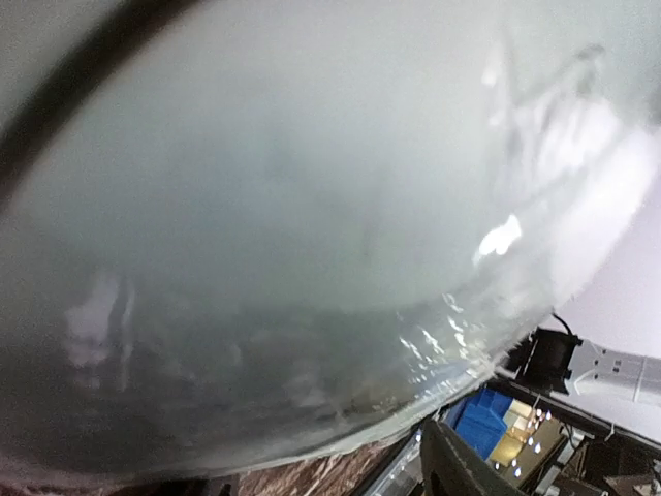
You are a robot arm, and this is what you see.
lens-to-pixel x=381, y=452 distance (meters):
0.262
measured depth of pixel x=556, y=369 (meters):
0.368
pixel x=623, y=329 camera distance (meters):
0.504
camera range to pixel x=286, y=471 (meters):
0.136
